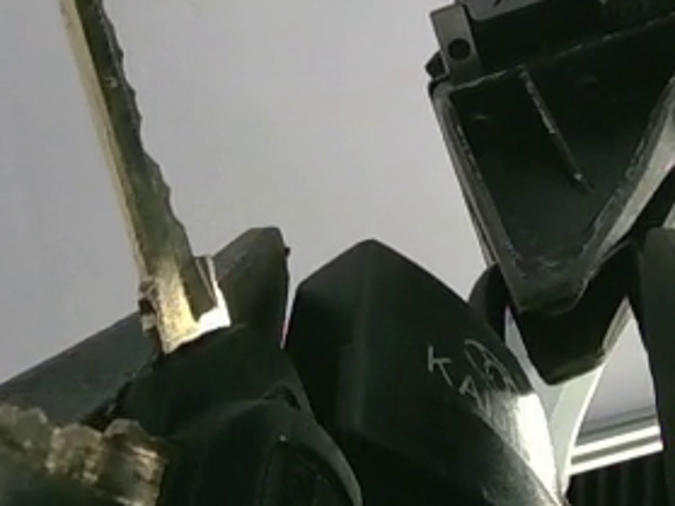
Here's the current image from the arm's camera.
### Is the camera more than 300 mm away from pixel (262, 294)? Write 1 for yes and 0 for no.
0

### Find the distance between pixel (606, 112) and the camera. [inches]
8.9 in from the camera.

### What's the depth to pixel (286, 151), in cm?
It's 73.2 cm away.

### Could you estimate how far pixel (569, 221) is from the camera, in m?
It's about 0.193 m away.

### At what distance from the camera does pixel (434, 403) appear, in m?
Roughly 0.129 m from the viewpoint.

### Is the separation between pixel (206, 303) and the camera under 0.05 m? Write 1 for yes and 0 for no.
0

